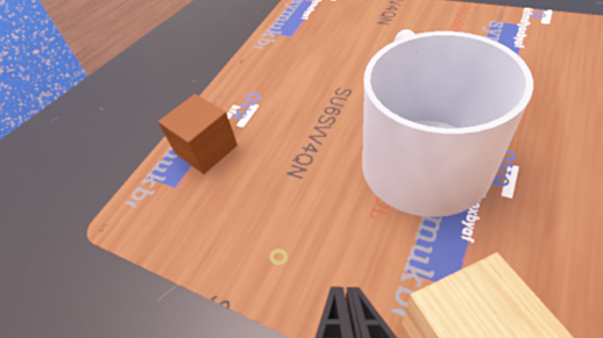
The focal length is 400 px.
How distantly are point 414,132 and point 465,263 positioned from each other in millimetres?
89

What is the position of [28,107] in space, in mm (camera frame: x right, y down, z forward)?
(-856, -194, 1209)

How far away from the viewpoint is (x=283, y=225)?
0.268m

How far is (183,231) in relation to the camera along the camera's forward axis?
274 millimetres

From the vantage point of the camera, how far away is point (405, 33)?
0.906 ft

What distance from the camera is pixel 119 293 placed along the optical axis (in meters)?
0.249

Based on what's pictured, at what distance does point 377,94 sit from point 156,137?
0.190 metres

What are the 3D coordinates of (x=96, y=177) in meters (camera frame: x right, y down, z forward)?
(-0.168, 0.007, 0.317)

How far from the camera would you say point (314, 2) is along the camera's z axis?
1.467ft

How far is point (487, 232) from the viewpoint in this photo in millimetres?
251

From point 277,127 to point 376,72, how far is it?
0.104 m

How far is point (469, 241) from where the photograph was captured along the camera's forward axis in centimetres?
24.8

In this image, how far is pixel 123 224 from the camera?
0.283 meters
